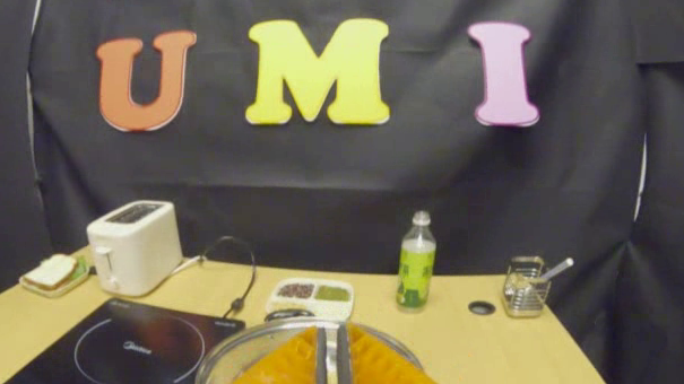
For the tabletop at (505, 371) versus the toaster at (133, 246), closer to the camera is the tabletop.
